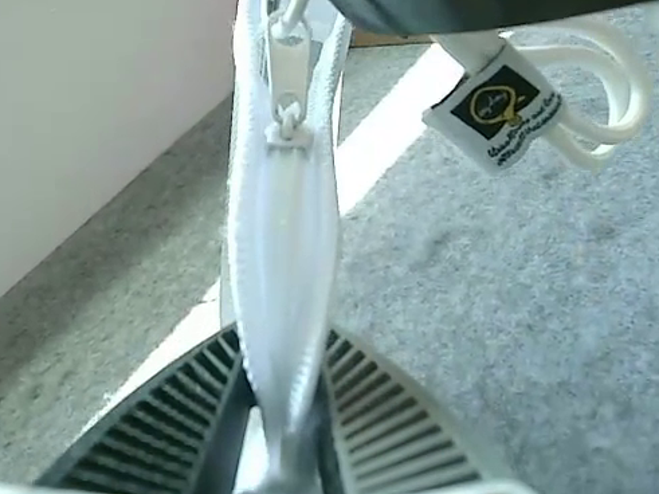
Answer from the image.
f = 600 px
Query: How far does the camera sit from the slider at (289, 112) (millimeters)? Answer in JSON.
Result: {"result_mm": 115}
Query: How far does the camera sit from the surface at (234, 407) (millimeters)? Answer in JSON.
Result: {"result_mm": 105}
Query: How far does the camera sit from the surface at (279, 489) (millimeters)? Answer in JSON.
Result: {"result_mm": 109}
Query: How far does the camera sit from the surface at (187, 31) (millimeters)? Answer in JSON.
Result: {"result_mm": 562}
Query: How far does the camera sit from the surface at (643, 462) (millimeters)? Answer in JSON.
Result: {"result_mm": 224}
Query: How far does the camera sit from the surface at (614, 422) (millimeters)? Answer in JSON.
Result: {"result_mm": 237}
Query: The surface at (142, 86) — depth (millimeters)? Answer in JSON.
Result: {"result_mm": 540}
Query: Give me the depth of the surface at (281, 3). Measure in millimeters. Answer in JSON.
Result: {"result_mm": 126}
